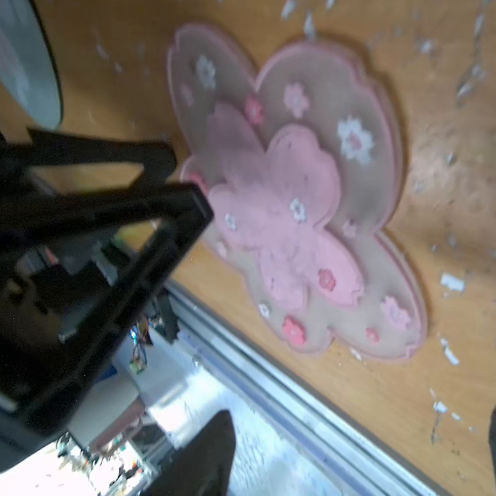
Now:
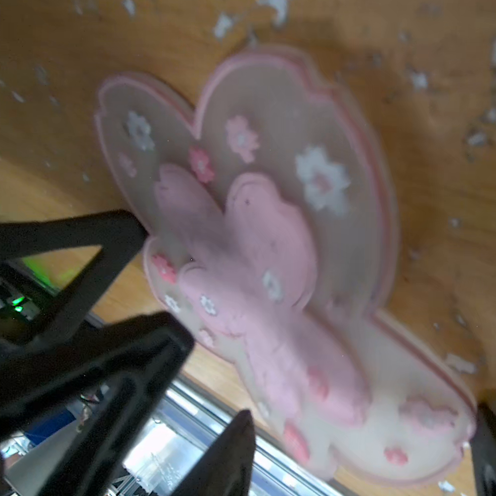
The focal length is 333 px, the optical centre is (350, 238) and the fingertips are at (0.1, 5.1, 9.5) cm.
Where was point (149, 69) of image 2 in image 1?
[223, 24]
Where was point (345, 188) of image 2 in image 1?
[371, 148]
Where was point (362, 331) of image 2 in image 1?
[366, 244]
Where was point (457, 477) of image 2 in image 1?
[448, 396]
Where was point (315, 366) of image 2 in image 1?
[326, 267]
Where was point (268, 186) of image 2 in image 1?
[310, 136]
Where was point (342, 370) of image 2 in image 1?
[349, 270]
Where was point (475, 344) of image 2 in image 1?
[464, 262]
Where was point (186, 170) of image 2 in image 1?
[239, 111]
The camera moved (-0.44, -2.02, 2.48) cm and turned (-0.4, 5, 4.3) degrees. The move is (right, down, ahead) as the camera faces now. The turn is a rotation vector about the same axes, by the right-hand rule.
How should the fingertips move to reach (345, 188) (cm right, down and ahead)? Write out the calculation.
Same point in image 1: (371, 148)
Lens distortion: small, but non-square pixels can throw off triangulation
Depth ≈ 7.7 cm
Right of the camera = (x - centre x) · depth / focal length = (345 - 350) · 7.7 / 333 = -0.1 cm
Down from the camera = (y - centre y) · depth / focal length = (188 - 238) · 7.7 / 333 = -1.2 cm
Offset = (right, down, depth) - fingertips = (-0.1, -1.2, 7.7) - (0.1, 5.1, 9.5) = (-0.2, -6.3, -1.8) cm
Is that point where the fingertips would close? no
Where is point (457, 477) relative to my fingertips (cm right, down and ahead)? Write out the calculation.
Same point in image 1: (448, 396)
Lens distortion: small
Corrected for the turn = (448, 396) rotated by (0.4, -5, -4.3) degrees = (428, 383)
Shift in y = 383 - 477 = -94 px
Pixels from centre = 383 - 238 = 145 px
Depth = (focal length · move down - pixels from centre · move ahead) / shift = (333 · (-2.02) - 145 · 2.48) / (-94) = (-672.66 - 359.6) / (-94) = -1032.26 / (-94) = 11.0 cm
Right of the camera ≈ 3.5 cm
Down from the camera ≈ 7.4 cm
Offset = (right, down, depth) - fingertips = (3.5, 7.4, 11.0) - (0.1, 5.1, 9.5) = (3.4, 2.3, 1.5) cm
Is that point where the fingertips would close? no
